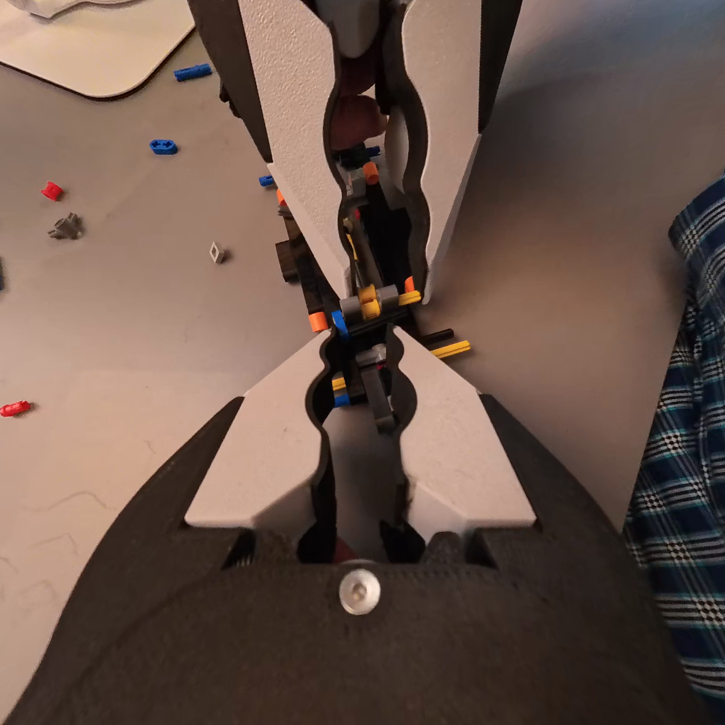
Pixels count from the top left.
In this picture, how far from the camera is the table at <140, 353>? 0.167 m
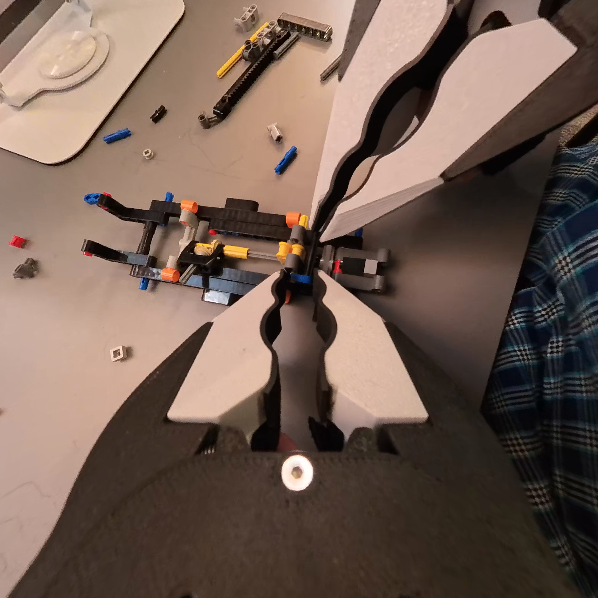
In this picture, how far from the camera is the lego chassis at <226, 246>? 0.163 m
